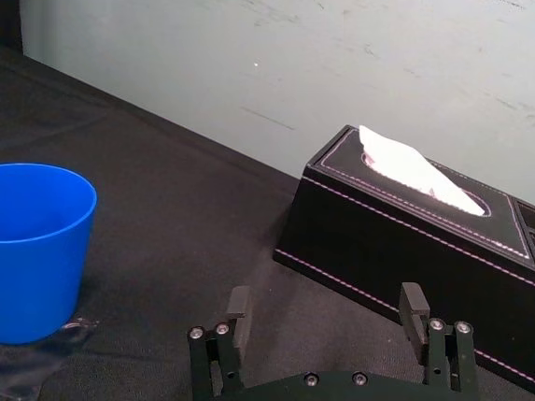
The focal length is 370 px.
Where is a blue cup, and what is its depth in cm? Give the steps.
Position in the image: (49, 202)
Opposite edges: (48, 165), (48, 335)
Apparent size = 335 - 165 = 170 px
Actual size ~ 9.4 cm
Depth = focal length * actual size / apparent size = 370 * 9.4 / 170 = 20.5 cm
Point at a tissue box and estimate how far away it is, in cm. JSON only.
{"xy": [511, 270], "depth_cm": 24.5}
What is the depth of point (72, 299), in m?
0.206
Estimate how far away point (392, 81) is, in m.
0.607
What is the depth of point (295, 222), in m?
0.292
